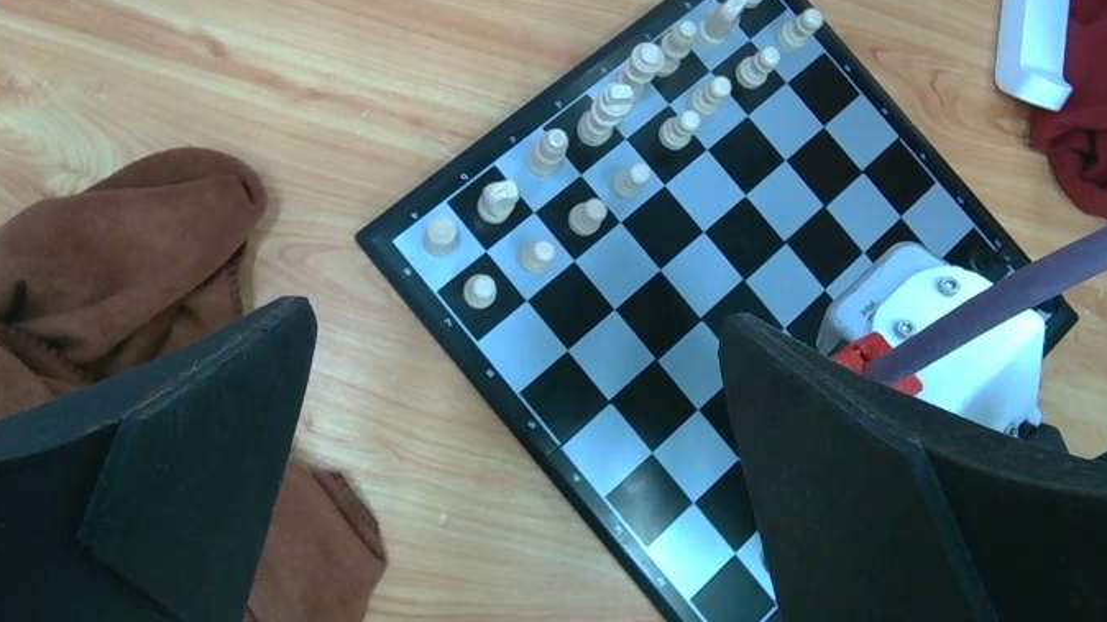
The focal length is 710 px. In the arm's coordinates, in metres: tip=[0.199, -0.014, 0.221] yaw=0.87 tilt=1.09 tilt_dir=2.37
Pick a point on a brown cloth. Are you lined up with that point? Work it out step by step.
Brown cloth: pixel (55, 278)
Spot straight below the gripper: (461, 358)
Offset right in the image: about -0.176 m
Offset up in the image: about 0.029 m
Image right, in the arm's axes = (cos(yaw), sin(yaw)) = (cos(0.87), sin(0.87)) = (0.645, 0.764)
Image up, in the arm's axes = (-sin(yaw), cos(yaw)) = (-0.764, 0.645)
Move = offset right * image right + offset up * image up = -0.176 * (0.645, 0.764) + 0.029 * (-0.764, 0.645) = (-0.136, -0.116) m
Goal = tip + move = (0.199, -0.014) + (-0.136, -0.116) = (0.063, -0.130) m
Distance to move = sqrt((-0.136)^2 + (-0.116)^2) = 0.179 m
Lined up (within 0.02 m)? 0.179 >= 0.02, so no
